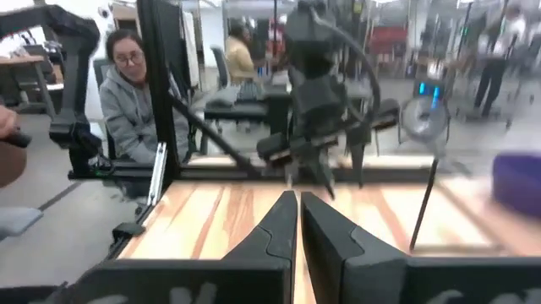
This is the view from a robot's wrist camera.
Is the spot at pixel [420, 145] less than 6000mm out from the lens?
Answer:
Yes
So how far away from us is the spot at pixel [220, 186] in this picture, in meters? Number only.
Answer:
0.675
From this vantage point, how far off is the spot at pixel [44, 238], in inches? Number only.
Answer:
63.9
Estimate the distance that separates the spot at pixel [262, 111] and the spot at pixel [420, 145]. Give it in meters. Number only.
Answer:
2.687
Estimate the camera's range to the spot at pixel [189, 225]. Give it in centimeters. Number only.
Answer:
53.5
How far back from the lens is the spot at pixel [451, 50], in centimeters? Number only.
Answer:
374.8
